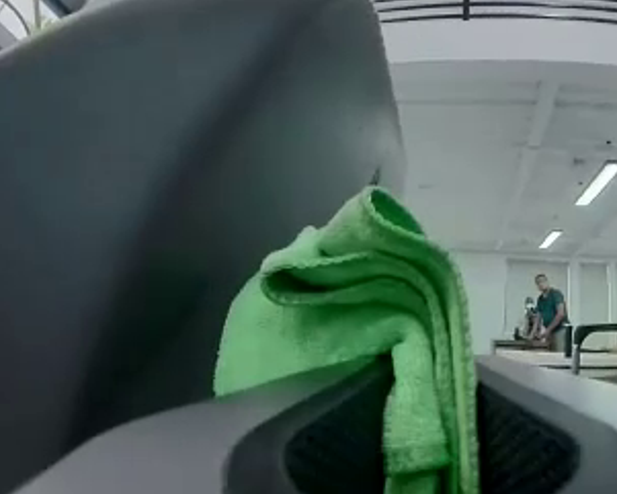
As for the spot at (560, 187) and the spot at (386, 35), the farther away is the spot at (560, 187).
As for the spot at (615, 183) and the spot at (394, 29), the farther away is the spot at (615, 183).
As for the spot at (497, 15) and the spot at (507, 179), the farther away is the spot at (507, 179).
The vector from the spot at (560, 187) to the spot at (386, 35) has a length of 3.26 m.
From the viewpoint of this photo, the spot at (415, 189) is 4.65 m away.
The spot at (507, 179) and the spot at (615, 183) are 1.60 m apart.
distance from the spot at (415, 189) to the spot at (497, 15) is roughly 3.00 m
